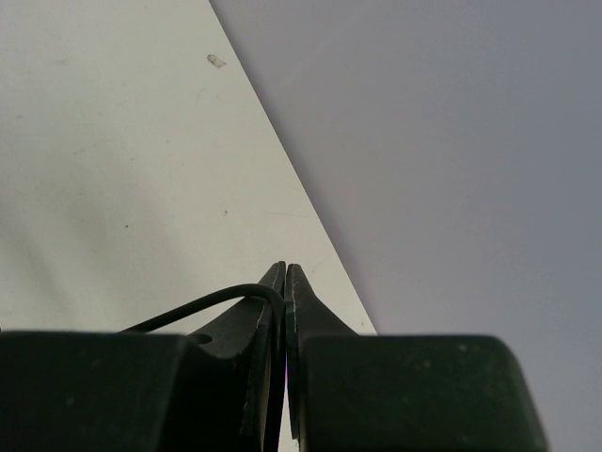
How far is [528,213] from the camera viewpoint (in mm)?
443

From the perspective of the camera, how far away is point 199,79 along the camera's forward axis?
57.4cm

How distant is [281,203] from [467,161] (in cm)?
28.3

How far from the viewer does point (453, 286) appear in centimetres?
54.0

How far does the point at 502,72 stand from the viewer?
0.412 m

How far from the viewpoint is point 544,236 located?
440mm

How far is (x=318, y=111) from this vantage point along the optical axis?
59.0 centimetres

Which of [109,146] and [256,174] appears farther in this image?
[256,174]

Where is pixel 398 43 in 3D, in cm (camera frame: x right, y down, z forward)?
(12.6, -24.4, 47.5)

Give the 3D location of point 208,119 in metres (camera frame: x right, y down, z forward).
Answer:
(-0.142, -0.171, 0.561)

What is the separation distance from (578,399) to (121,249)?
0.609 metres

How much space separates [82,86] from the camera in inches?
17.88

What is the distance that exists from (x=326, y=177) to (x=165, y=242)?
0.288m

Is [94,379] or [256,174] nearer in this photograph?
[94,379]

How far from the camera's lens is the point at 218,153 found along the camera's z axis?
0.555m

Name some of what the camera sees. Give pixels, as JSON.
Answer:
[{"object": "thin black cable", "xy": [202, 305]}]

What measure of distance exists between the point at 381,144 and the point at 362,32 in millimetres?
153

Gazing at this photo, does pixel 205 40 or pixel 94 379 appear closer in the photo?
pixel 94 379
